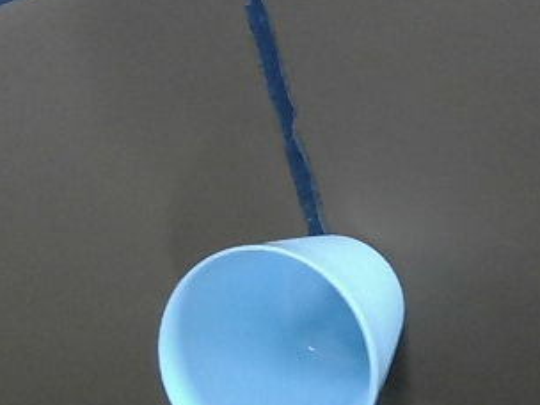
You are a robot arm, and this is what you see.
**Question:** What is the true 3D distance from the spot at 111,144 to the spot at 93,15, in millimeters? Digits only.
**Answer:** 60

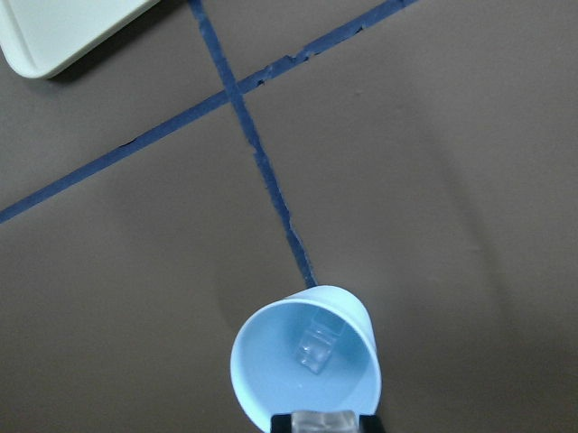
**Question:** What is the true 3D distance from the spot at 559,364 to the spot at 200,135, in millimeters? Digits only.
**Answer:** 282

